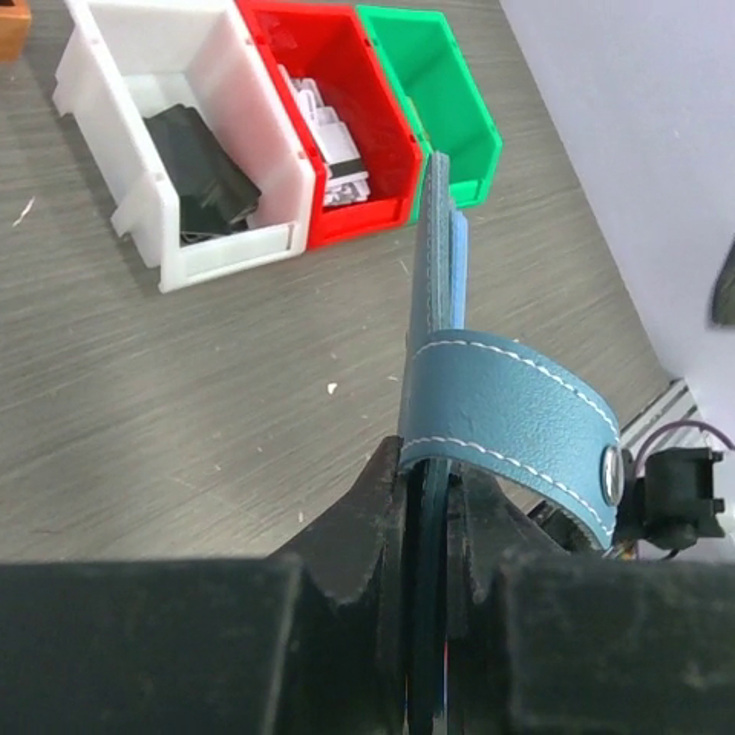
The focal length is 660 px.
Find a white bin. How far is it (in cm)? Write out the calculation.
Position in the image: (156, 52)
Opposite edges: (98, 167), (271, 85)
Apparent size = sqrt((271 - 98)^2 + (167 - 85)^2) = 191 px
Actual size: about 13.0 cm
Depth = focal length * actual size / apparent size = 660 * 13.0 / 191 = 44.9 cm
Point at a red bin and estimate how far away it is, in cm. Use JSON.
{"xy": [311, 39], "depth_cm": 55.3}
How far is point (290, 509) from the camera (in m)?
0.478
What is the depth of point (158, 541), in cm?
41.2
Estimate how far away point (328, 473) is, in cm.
50.7
